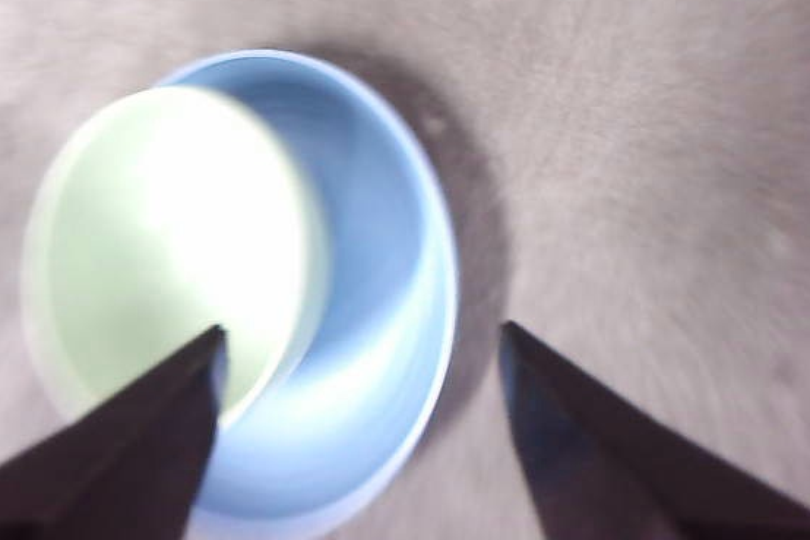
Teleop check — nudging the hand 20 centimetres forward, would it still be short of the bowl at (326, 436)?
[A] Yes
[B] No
B
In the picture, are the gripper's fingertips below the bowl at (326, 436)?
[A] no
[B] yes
A
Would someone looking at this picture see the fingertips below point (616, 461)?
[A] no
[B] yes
A
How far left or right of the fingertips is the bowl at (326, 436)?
left: 14 millimetres
